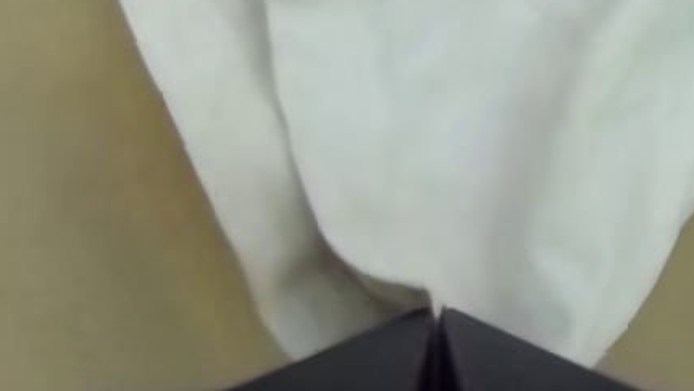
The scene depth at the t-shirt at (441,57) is nineteen centimetres.
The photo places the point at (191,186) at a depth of nineteen centimetres.
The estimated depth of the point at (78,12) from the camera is seventeen centimetres.
